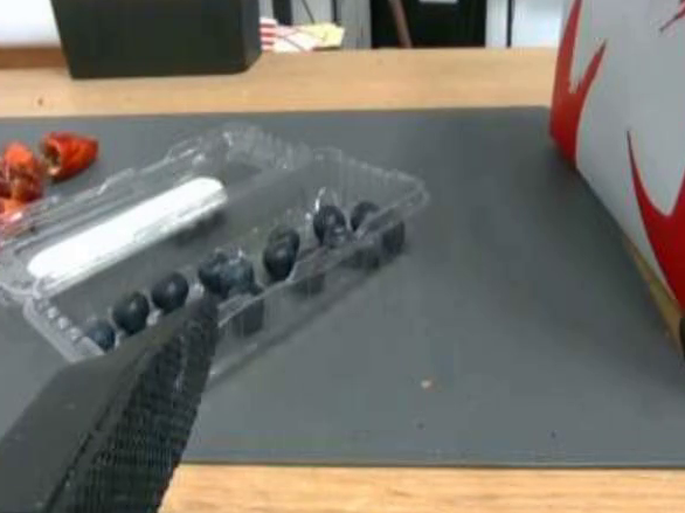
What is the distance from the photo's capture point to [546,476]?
21.0 centimetres

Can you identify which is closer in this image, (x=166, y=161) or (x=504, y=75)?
(x=166, y=161)

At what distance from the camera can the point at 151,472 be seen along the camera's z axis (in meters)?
0.099

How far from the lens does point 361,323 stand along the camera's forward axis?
30.1cm

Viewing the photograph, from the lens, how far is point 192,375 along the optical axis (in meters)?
0.116

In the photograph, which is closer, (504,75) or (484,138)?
(484,138)

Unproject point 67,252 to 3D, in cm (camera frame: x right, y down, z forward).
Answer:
(-16.8, -0.1, 36.8)

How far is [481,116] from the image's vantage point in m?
0.557

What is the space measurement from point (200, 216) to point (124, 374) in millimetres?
307

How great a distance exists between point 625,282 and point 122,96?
0.591 metres

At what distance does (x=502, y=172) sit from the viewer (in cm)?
44.3

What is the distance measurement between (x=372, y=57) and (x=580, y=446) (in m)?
0.621

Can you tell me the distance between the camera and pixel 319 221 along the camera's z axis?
36.6 centimetres

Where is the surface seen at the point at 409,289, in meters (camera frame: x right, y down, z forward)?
(0.039, 0.014, 0.323)

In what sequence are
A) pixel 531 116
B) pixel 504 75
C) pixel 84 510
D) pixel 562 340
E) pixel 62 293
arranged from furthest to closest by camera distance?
pixel 504 75 → pixel 531 116 → pixel 62 293 → pixel 562 340 → pixel 84 510

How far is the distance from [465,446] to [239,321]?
0.410 feet

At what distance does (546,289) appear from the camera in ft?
1.015

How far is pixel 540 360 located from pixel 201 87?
0.549 m

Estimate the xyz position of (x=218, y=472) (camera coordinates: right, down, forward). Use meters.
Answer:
(-0.049, 0.065, 0.231)

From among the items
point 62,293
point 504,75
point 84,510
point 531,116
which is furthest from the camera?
point 504,75

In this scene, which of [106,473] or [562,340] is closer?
[106,473]

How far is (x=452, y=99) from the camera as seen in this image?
0.609 meters

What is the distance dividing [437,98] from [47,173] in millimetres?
371
